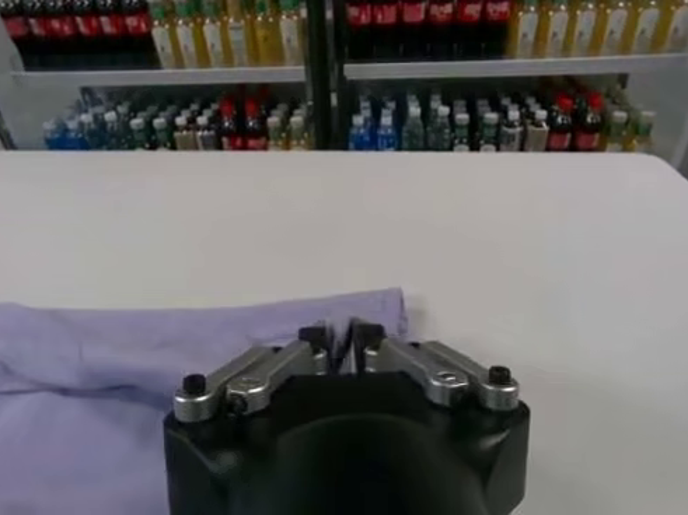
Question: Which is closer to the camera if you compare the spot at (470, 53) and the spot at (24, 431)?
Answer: the spot at (24, 431)

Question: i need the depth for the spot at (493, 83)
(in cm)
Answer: about 146.6 cm

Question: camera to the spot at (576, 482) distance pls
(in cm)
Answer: about 22.7 cm

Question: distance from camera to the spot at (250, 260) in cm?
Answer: about 39.7 cm

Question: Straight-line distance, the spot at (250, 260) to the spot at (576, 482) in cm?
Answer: about 28.1 cm

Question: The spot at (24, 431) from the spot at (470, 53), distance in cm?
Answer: about 128.5 cm

